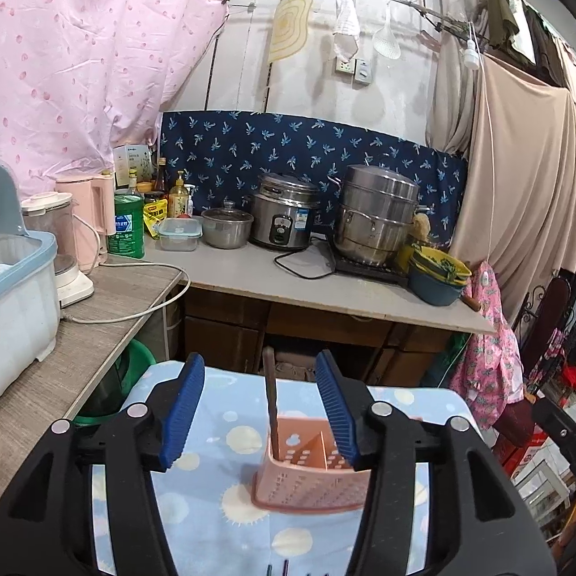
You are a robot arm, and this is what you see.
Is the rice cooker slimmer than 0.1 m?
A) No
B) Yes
A
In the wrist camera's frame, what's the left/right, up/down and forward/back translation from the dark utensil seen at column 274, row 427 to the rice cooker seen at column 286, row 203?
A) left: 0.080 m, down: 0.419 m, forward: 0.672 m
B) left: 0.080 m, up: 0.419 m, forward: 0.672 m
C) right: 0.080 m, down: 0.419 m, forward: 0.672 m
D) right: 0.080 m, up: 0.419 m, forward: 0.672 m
D
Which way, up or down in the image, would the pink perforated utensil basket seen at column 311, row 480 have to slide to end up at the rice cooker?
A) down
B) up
B
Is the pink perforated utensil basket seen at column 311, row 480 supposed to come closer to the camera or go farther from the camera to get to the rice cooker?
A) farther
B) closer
A
